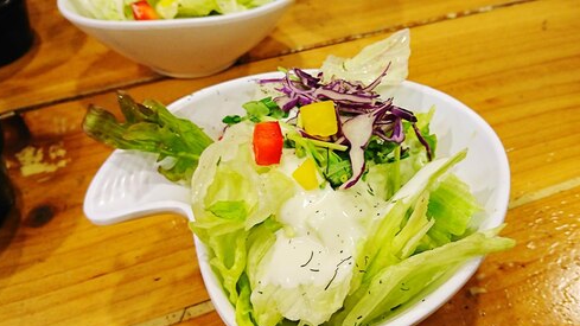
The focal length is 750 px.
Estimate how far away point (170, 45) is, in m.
0.410
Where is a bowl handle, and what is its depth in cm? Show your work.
Pixel: (133, 190)
Opposite edges: (88, 190), (190, 191)
Span in the image = √((190 - 88)² + (191 - 190)²) = 102 px
Actual span ≈ 4.2 cm
Depth = focal length · actual span / span in the image = 750 · 4.2 / 102 = 30.9 cm
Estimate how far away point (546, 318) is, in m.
0.324
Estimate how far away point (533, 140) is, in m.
0.404
